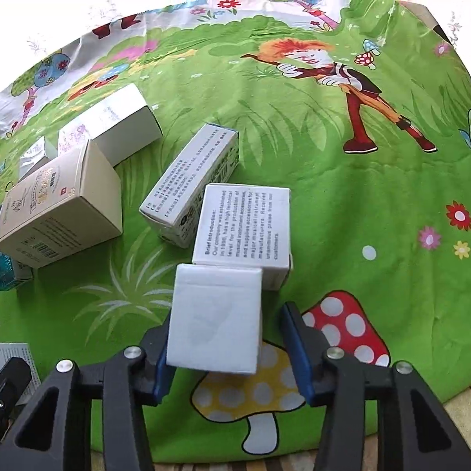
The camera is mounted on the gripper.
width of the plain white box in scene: 3.3 centimeters.
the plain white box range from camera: 8.2 centimeters.
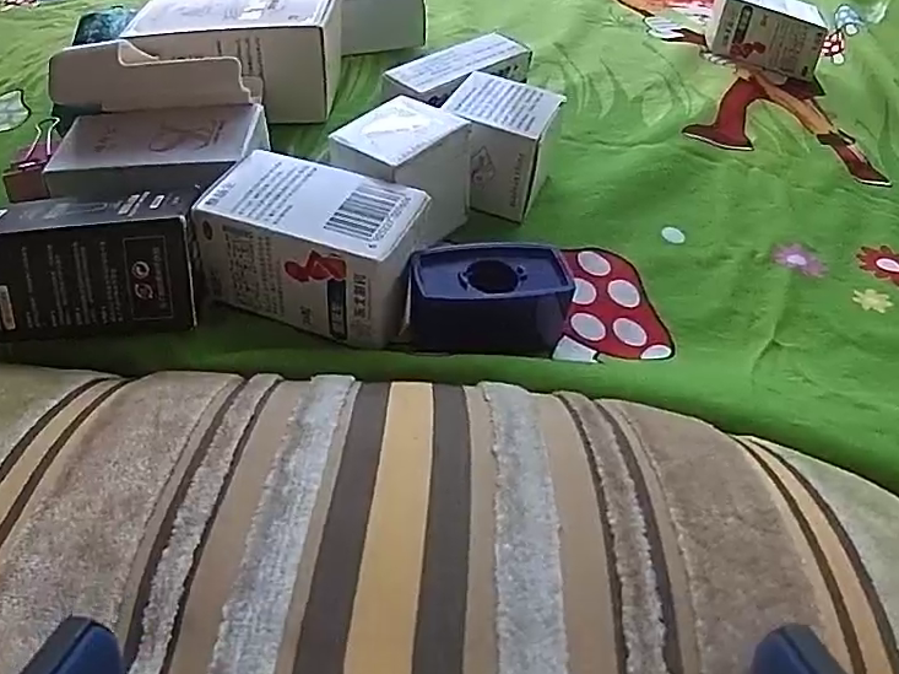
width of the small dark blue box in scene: 5.2 centimeters.
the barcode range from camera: 23.0 centimeters.
